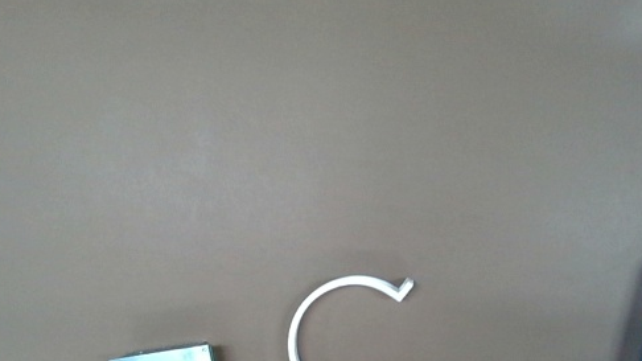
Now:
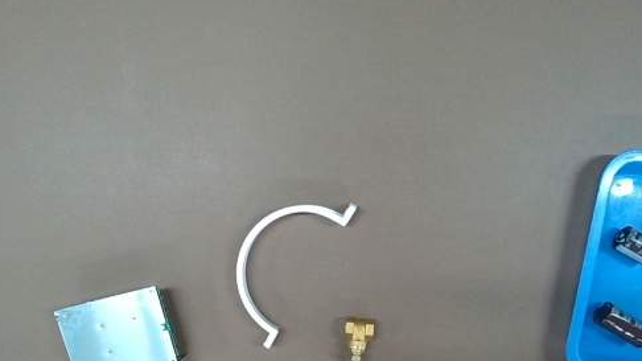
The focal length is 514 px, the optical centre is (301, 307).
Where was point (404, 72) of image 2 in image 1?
[471, 154]
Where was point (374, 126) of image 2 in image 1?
[437, 204]
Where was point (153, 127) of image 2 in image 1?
[220, 190]
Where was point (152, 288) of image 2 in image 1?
[205, 347]
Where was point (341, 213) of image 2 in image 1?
[397, 287]
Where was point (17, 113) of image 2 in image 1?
[93, 168]
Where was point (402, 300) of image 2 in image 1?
out of view
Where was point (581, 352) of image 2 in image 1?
out of view
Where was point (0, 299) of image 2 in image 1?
[58, 342]
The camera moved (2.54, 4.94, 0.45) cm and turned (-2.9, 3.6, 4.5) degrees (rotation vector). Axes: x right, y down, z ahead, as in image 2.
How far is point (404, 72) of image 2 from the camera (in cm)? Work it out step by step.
In image 1: (471, 154)
Lens distortion: small
Without the rotation = (471, 154) rotated by (2.9, -3.6, -4.5) degrees = (425, 117)
Shift in y = 117 − 72 = 45 px
Pixels from centre = 117 − 307 = -190 px
Depth = (focal length × move down − pixels from centre × move ahead) / shift = (514 × 4.94 − (-190) × 0.45) / 45 = (2539.16 − (-85.5)) / 45 = 2624.66 / 45 = 58.3 cm
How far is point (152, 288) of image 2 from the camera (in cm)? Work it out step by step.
In image 1: (205, 347)
Lens distortion: small
Without the rotation = (205, 347) rotated by (2.9, -3.6, -4.5) degrees = (174, 330)
Shift in y = 330 − 288 = 42 px
Pixels from centre = 330 − 307 = 23 px
Depth = (focal length × move down − pixels from centre × move ahead) / shift = (514 × 4.94 − 23 × 0.45) / 42 = (2539.16 − 10.35) / 42 = 2528.81 / 42 = 60.2 cm
